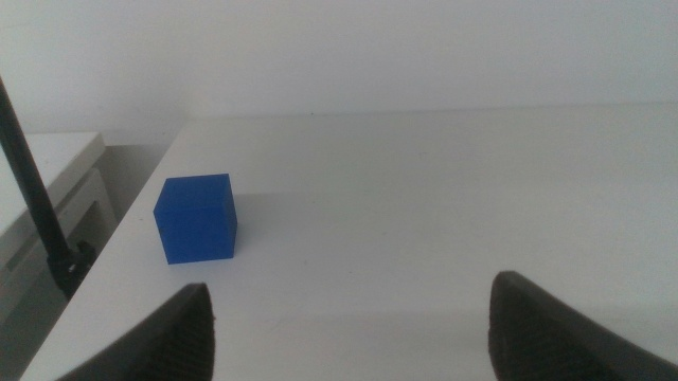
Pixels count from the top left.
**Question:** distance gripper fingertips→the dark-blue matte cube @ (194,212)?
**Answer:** 27.0 centimetres

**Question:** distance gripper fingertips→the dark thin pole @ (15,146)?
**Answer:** 43.0 centimetres

